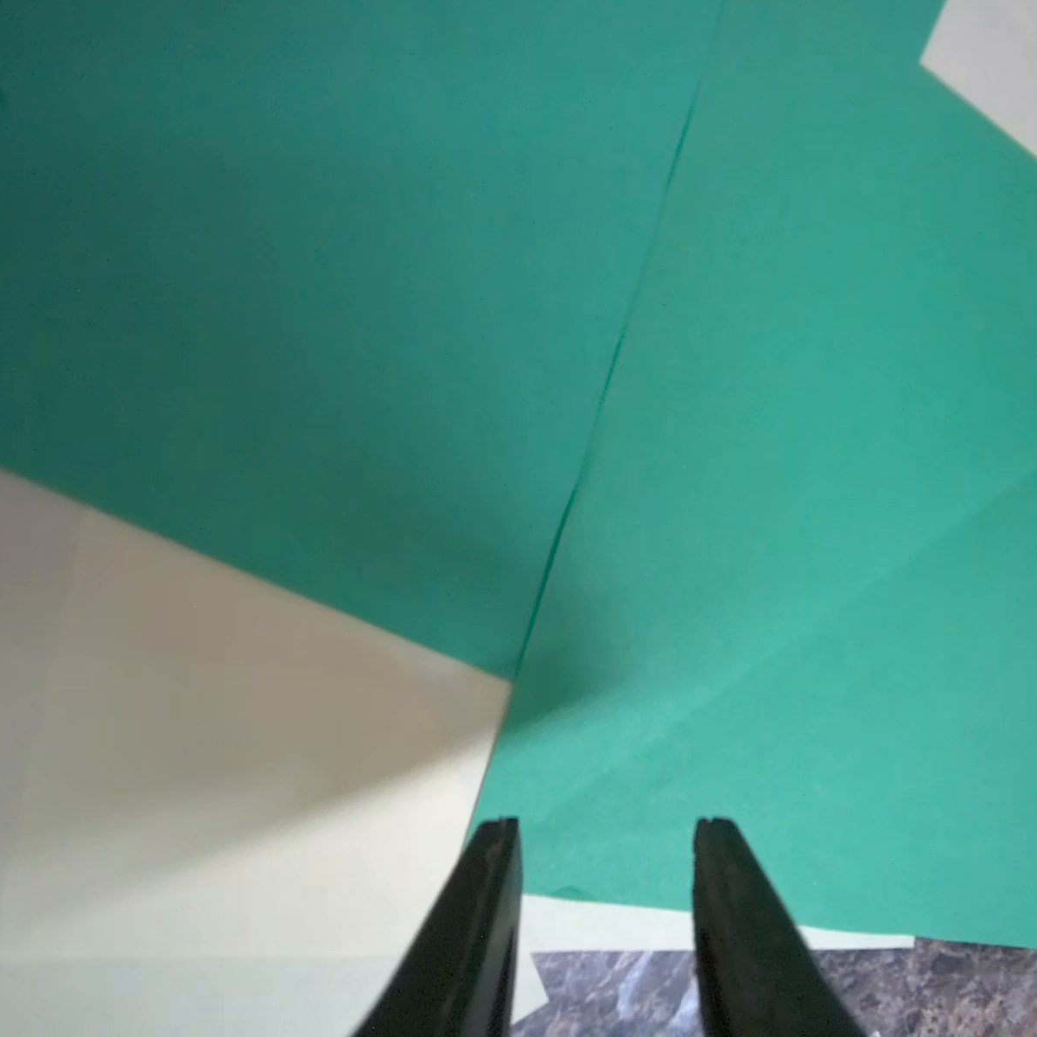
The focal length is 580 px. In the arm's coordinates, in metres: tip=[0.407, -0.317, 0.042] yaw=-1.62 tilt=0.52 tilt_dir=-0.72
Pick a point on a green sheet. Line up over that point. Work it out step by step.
Green sheet: pixel (868, 542)
Where the gripper would land: (563, 769)
Gap right in the picture ≈ 0.076 m
Gap up in the picture ≈ 0.041 m
Picture right, in the arm's axes = (cos(yaw), sin(yaw)) = (cos(-1.62), sin(-1.62)) = (-0.049, -0.999)
Picture up, in the arm's axes = (-sin(yaw), cos(yaw)) = (0.999, -0.049)
Move = gap right * picture right + gap up * picture up = 0.076 * (-0.049, -0.999) + 0.041 * (0.999, -0.049) = (0.037, -0.078) m
Target = tip + move = (0.407, -0.317) + (0.037, -0.078) = (0.444, -0.395) m
Distance to move = sqrt(0.037^2 + (-0.078)^2) = 0.086 m
Lined up already (within 0.02 m)? 0.086 >= 0.02, so no
